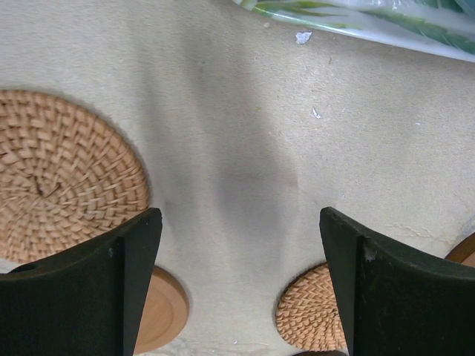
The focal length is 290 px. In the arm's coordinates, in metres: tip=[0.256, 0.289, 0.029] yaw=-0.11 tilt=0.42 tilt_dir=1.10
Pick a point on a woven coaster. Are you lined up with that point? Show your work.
Woven coaster: at (73, 182)
Where the gripper would land: (235, 196)
Offset right in the picture ≈ -0.080 m
Offset up in the picture ≈ 0.017 m
Picture right, in the arm's axes = (cos(yaw), sin(yaw)) = (cos(-0.11), sin(-0.11)) = (0.994, -0.110)
Picture up, in the arm's axes = (-sin(yaw), cos(yaw)) = (0.110, 0.994)
Move = offset right × picture right + offset up × picture up = -0.080 × (0.994, -0.110) + 0.017 × (0.110, 0.994) = (-0.078, 0.026) m
New position = tip + move = (0.256, 0.289) + (-0.078, 0.026) = (0.178, 0.315) m
Length of the move = √((-0.078)² + 0.026²) = 0.082 m
Lined up (within 0.02 m)? 0.082 ≥ 0.02, so no
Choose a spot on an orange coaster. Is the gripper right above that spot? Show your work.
Orange coaster: at (165, 313)
Where the gripper would land: (235, 196)
Offset right in the picture ≈ -0.049 m
Offset up in the picture ≈ -0.087 m
Picture right, in the arm's axes = (cos(yaw), sin(yaw)) = (cos(-0.11), sin(-0.11)) = (0.994, -0.110)
Picture up, in the arm's axes = (-sin(yaw), cos(yaw)) = (0.110, 0.994)
Move = offset right × picture right + offset up × picture up = -0.049 × (0.994, -0.110) + (-0.087) × (0.110, 0.994) = (-0.058, -0.081) m
New position = tip + move = (0.256, 0.289) + (-0.058, -0.081) = (0.198, 0.208) m
Length of the move = √((-0.058)² + (-0.081)²) = 0.100 m
Lined up (within 0.02 m)? 0.100 ≥ 0.02, so no
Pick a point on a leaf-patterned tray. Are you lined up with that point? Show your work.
Leaf-patterned tray: at (431, 26)
Where the gripper would land: (235, 196)
Offset right in the picture ≈ 0.084 m
Offset up in the picture ≈ 0.085 m
Picture right, in the arm's axes = (cos(yaw), sin(yaw)) = (cos(-0.11), sin(-0.11)) = (0.994, -0.110)
Picture up, in the arm's axes = (-sin(yaw), cos(yaw)) = (0.110, 0.994)
Move = offset right × picture right + offset up × picture up = 0.084 × (0.994, -0.110) + 0.085 × (0.110, 0.994) = (0.093, 0.075) m
New position = tip + move = (0.256, 0.289) + (0.093, 0.075) = (0.349, 0.364) m
Length of the move = √(0.093² + 0.075²) = 0.119 m
Lined up (within 0.02 m)? 0.119 ≥ 0.02, so no
